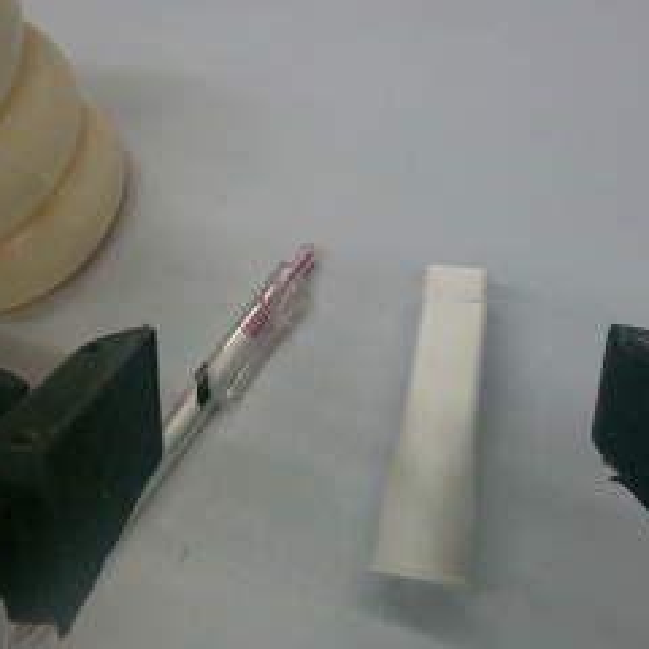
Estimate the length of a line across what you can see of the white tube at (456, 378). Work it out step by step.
True size ≈ 8.6 cm
Edges: (417, 581), (478, 268)
Size in the image = √((478 − 417)² + (581 − 268)²) = 319 px
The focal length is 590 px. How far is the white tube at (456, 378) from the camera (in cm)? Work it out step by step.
Depth = focal length × true size / size in the image = 590 × 8.6 / 319 = 15.9 cm
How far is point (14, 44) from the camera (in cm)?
16.9
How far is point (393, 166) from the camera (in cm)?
21.7
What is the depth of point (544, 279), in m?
0.19
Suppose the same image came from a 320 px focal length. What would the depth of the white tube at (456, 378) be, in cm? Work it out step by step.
Depth = focal length × true size / size in the image = 320 × 8.6 / 319 = 8.6 cm
